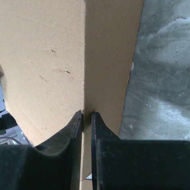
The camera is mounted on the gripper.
In the pointing direction, the distance still to close between the jaws and the box at 40,59 is 6 cm.
The left-right offset of the box at 40,59 with respect to the end effector is 5 cm to the left.
